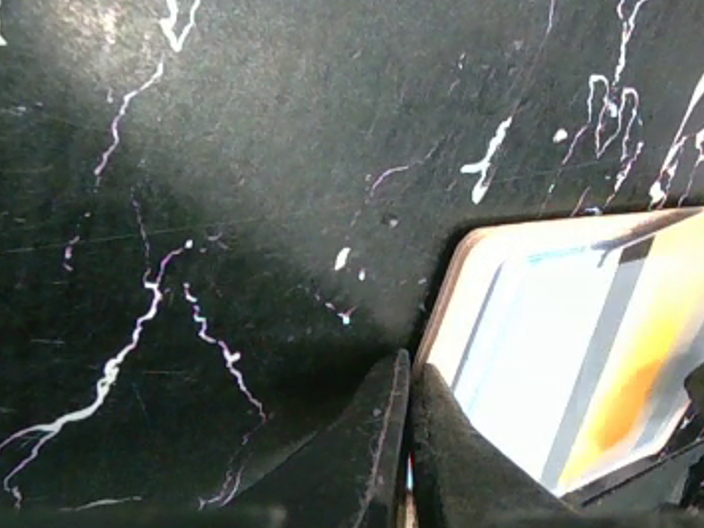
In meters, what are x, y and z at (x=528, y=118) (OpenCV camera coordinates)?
(0.031, -0.025, 0.134)

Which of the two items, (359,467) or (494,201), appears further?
(494,201)

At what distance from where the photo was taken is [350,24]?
0.10 metres

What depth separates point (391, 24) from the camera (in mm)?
104

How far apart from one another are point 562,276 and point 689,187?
0.06 m

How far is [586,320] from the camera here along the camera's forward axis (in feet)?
0.59

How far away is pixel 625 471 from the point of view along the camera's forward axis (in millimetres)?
296

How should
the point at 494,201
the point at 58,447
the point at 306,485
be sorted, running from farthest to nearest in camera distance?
1. the point at 494,201
2. the point at 58,447
3. the point at 306,485

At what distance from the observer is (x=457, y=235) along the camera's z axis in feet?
0.46

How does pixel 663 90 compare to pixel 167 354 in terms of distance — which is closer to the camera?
pixel 167 354

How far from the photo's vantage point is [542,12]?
0.398ft

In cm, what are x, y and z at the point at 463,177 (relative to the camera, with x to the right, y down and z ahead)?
(1.9, -1.5, 13.1)

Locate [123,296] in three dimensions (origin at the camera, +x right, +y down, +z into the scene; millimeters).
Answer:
(-29, 4, 101)

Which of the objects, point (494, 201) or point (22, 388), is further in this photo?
point (494, 201)

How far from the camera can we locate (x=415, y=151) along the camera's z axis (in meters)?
0.12

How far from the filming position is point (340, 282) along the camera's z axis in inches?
4.95

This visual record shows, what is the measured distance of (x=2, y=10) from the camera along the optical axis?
0.246ft

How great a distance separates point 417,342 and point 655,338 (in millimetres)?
98

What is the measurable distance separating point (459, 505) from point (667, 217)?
0.13 m

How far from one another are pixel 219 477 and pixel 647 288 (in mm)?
118

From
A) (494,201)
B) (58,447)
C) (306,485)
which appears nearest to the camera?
(306,485)

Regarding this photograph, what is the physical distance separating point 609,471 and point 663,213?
11.2cm

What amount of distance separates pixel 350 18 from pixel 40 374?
2.32 inches
